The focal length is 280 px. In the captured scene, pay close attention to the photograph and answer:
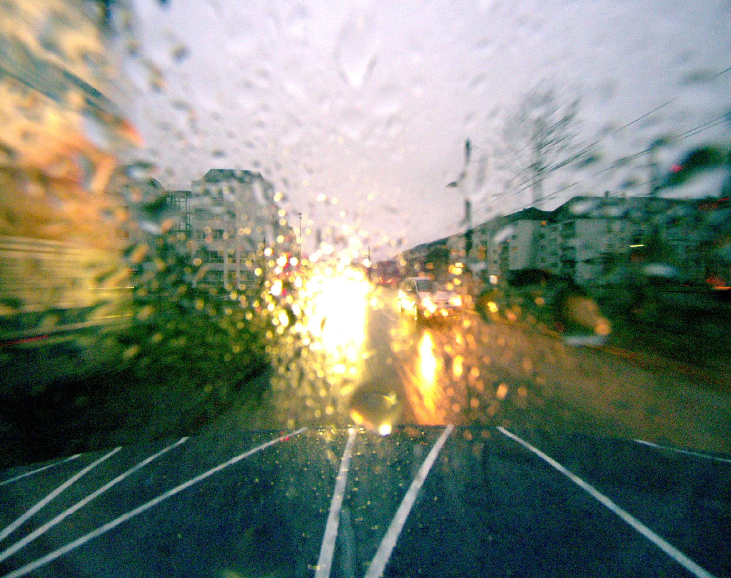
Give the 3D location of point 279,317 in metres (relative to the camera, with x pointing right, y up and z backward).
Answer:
(-3.57, -1.16, -11.41)

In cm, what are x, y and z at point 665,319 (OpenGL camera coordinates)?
(1047, -108, -1040)

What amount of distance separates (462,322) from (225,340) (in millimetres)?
8069

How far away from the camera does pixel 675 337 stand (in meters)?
6.95

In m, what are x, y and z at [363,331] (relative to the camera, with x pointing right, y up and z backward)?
(-0.10, -1.40, -9.26)

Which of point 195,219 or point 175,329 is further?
point 195,219

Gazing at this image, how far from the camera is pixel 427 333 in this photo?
1105cm

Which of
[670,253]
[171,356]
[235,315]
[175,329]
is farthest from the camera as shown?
[670,253]

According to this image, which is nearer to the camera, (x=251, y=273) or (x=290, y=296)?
(x=290, y=296)

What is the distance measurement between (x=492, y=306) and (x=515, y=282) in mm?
53732

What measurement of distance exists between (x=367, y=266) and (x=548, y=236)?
42.3m

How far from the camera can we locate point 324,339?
320 inches

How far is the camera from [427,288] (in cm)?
1142

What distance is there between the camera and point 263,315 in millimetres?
11819

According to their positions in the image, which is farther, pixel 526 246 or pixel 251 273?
pixel 526 246

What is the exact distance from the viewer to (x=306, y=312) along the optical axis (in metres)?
14.1

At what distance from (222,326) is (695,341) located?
9617mm

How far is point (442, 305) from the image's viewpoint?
1114 centimetres

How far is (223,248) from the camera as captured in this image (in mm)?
48353

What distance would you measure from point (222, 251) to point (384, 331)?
166 ft

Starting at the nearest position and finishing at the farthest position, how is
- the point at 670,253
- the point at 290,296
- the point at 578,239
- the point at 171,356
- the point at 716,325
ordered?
the point at 716,325 → the point at 171,356 → the point at 290,296 → the point at 578,239 → the point at 670,253

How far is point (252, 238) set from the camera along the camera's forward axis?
49180 mm

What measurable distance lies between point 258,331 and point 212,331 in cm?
133
